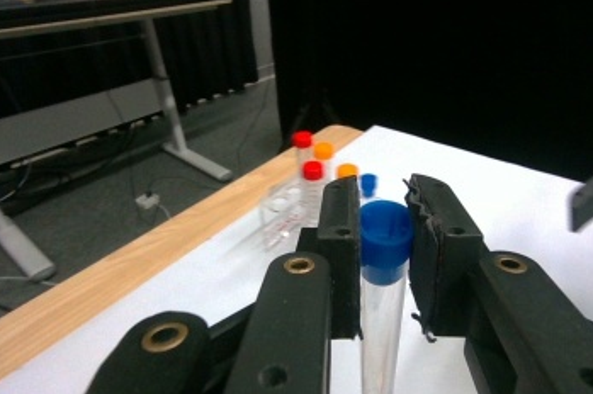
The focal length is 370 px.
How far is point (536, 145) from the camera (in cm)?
93.1
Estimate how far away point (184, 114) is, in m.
2.32
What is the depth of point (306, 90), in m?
1.56
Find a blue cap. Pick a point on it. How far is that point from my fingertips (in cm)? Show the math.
Where the fingertips would meet: at (379, 220), depth ≈ 11.4 cm
Blue cap: at (386, 228), depth ≈ 9.3 cm
Ahead = object depth - fingertip depth = 9.3 - 11.4 = -2.1 cm
Right of the fingertips ≈ 0.0 cm
Down from the fingertips ≈ 0.1 cm
Total distance = √(ahead² + right² + down²) = √((-2.1)² + 0.0² + 0.1²) = 2.1 cm
